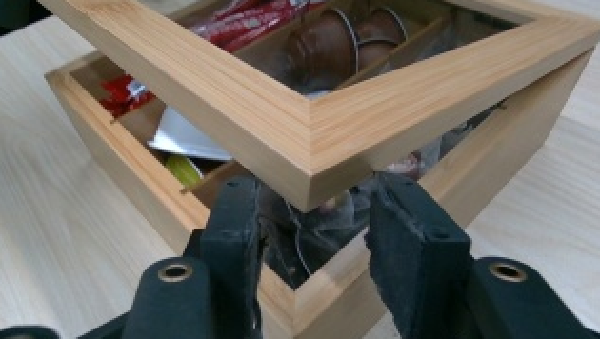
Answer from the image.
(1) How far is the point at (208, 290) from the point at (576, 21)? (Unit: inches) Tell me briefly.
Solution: Roughly 9.6 inches in a straight line.
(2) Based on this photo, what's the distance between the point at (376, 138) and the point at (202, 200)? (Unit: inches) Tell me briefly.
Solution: About 4.3 inches apart.
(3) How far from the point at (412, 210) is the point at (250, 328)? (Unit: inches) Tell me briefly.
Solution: Best guess: 1.5 inches.
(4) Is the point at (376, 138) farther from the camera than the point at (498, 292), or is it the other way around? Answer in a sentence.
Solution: I'd go with the point at (376, 138).
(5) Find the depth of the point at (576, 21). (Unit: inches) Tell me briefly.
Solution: Estimated at 8.8 inches.
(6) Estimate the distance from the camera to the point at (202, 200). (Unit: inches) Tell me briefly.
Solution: Estimated at 7.2 inches.
